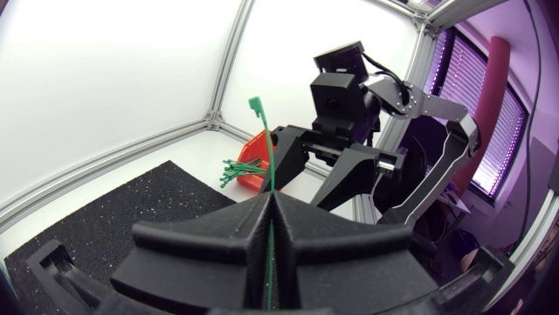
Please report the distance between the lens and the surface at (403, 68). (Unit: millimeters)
592 millimeters
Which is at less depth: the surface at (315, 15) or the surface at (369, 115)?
the surface at (369, 115)
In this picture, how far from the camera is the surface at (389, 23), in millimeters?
555 millimeters
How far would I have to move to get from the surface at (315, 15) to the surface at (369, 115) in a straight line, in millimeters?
627 millimeters
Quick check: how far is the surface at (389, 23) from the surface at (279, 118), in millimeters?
605 millimeters
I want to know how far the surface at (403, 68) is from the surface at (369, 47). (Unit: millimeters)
159 millimeters
